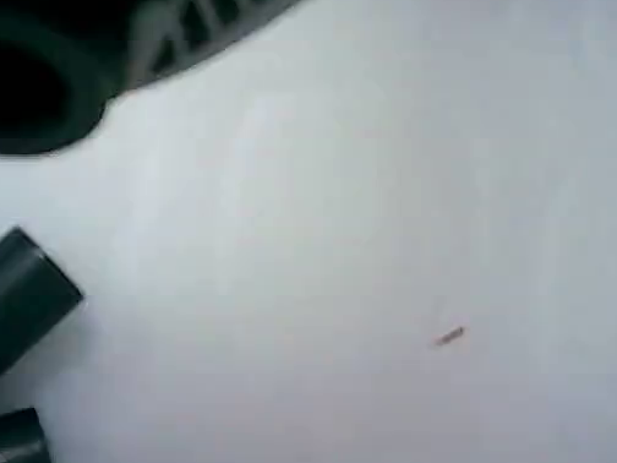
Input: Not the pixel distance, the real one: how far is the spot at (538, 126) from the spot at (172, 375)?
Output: 196 millimeters
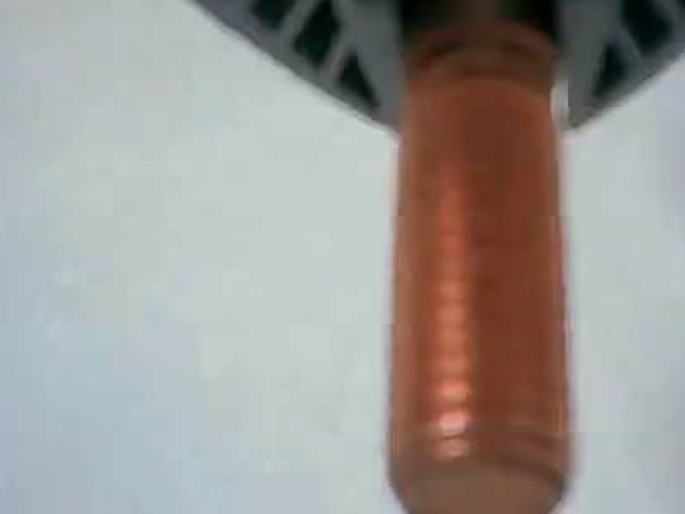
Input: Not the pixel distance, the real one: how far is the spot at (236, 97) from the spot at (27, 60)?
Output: 39 millimeters
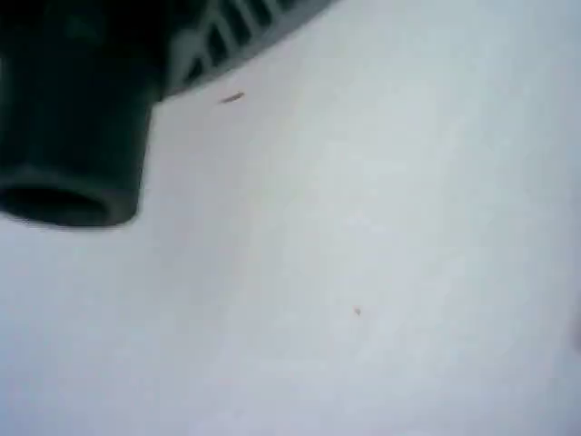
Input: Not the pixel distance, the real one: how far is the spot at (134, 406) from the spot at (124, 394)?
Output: 10 millimeters
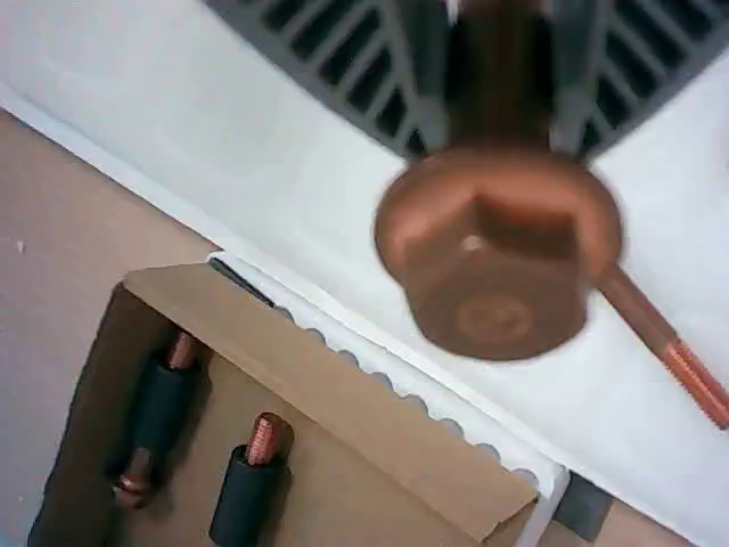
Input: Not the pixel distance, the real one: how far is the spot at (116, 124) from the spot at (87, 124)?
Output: 16 millimeters
